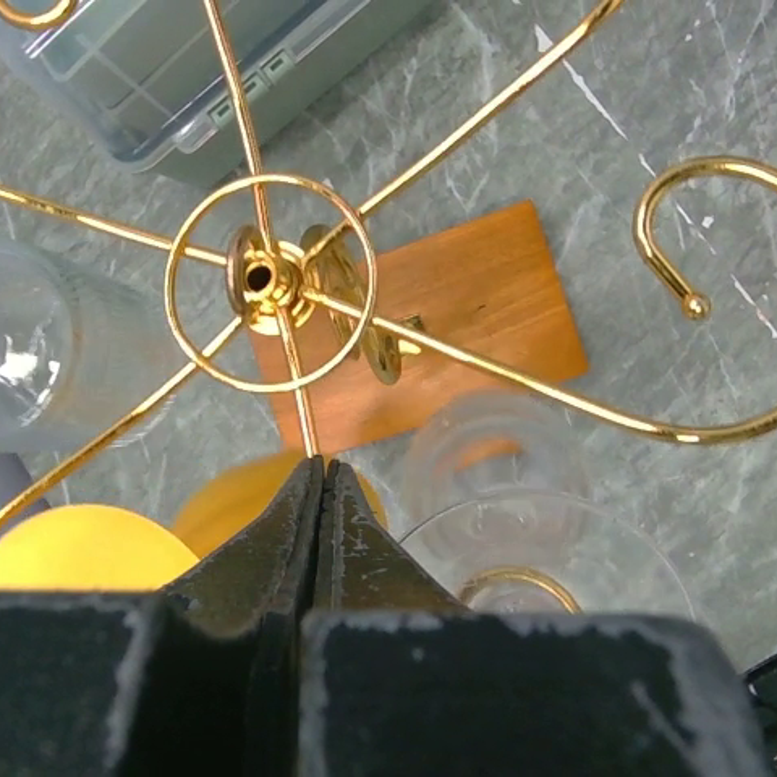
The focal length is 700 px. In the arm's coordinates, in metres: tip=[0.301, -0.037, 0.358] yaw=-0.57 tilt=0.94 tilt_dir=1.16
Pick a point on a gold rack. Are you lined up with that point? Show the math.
Gold rack: pixel (274, 290)
Spot straight below the gripper: (452, 435)
Gap right in the picture: about -0.019 m
Gap up in the picture: about 0.043 m
Picture right, in the arm's axes = (cos(yaw), sin(yaw)) = (cos(-0.57), sin(-0.57)) = (0.842, -0.540)
Picture up, in the arm's axes = (-sin(yaw), cos(yaw)) = (0.540, 0.842)
Move = gap right * picture right + gap up * picture up = -0.019 * (0.842, -0.540) + 0.043 * (0.540, 0.842) = (0.007, 0.046) m
Goal = tip + move = (0.301, -0.037) + (0.007, 0.046) = (0.308, 0.009) m
Length of the move = sqrt(0.007^2 + 0.046^2) = 0.047 m
Lined up (within 0.02 m)? 0.047 >= 0.02, so no
